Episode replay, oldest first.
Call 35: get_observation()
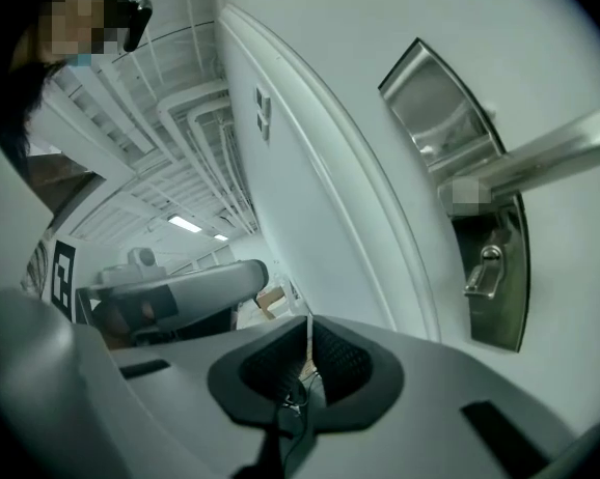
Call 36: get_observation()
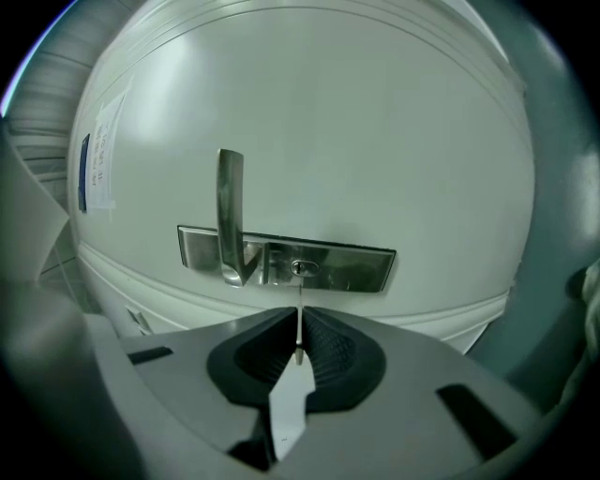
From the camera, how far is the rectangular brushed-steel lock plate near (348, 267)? 18.8 cm.
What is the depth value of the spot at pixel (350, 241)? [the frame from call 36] 18.5 cm.
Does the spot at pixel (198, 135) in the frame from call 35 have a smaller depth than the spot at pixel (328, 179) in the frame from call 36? No.
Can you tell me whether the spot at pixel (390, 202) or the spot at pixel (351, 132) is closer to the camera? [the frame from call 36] The spot at pixel (351, 132).
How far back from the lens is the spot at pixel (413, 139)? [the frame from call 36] 13.9 cm.
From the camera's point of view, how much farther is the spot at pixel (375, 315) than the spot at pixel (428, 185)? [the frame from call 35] 23.5 cm.
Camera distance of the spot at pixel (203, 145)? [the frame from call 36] 15.2 cm.
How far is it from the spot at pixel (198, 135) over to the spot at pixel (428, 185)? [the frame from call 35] 166.1 cm.
